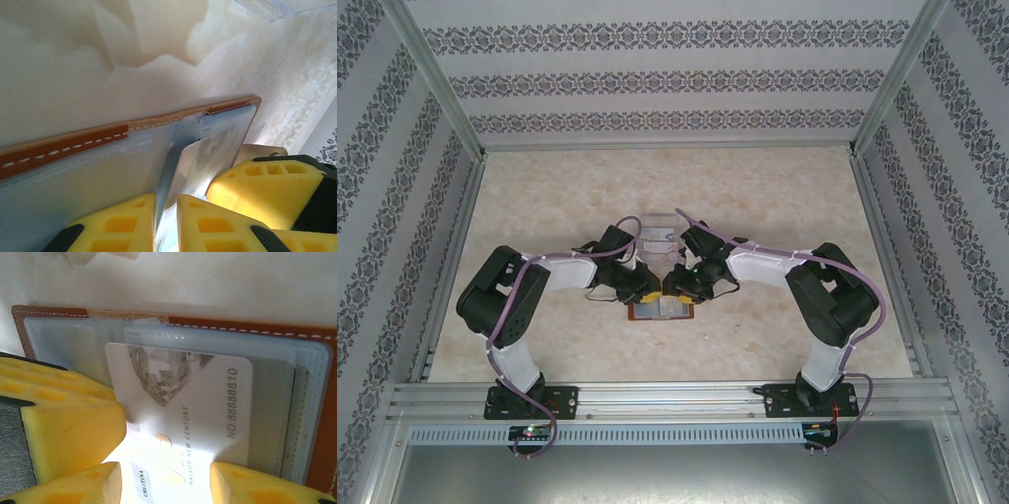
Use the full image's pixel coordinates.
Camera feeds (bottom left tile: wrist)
<question>The white credit card located at 204,401 left of the gripper? Answer in JSON.</question>
<answer>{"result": false}</answer>
<question>Using the camera on my hand, how far up or down is the white credit card located at 204,401 from where I point (inches)? Answer in JSON. Use signs: + is up.</question>
<answer>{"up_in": 1.2}</answer>
<question>Please report the distance between the lens and the white credit card located at 204,401. Report lengths in inches. Answer in JSON.</question>
<answer>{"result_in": 3.3}</answer>
